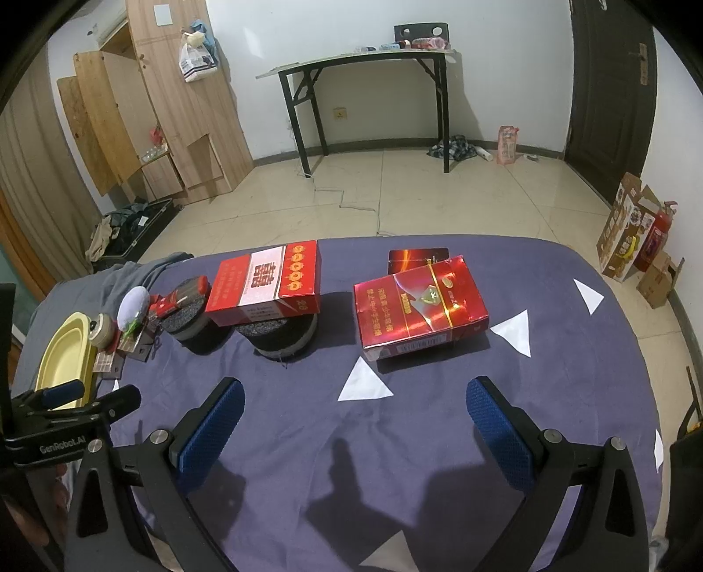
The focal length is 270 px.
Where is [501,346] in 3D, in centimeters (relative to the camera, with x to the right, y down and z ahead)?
(12.0, 3.8, 18.5)

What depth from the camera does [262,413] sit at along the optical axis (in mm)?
188

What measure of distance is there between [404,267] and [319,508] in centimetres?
19.0

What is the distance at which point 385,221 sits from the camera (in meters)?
1.16

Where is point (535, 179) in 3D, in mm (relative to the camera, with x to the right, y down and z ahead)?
(1160, -728, 1245)

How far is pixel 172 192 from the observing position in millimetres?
1595

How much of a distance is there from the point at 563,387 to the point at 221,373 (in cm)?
28.9

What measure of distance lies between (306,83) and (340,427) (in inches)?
72.79

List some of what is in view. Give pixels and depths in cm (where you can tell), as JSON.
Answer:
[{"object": "shiny red carton", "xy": [418, 308], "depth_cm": 17.0}, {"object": "black folding table", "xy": [364, 58]}]

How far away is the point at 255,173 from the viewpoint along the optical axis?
1.76m

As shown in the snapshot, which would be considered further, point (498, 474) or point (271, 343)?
point (271, 343)

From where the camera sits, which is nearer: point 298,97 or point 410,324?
point 410,324

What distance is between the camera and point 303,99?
1.31m

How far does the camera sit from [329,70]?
1.26 meters

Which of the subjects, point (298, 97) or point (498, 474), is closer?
point (498, 474)

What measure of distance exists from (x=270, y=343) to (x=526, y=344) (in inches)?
7.96

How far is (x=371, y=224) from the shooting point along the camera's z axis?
1164 mm

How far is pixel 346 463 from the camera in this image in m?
0.15
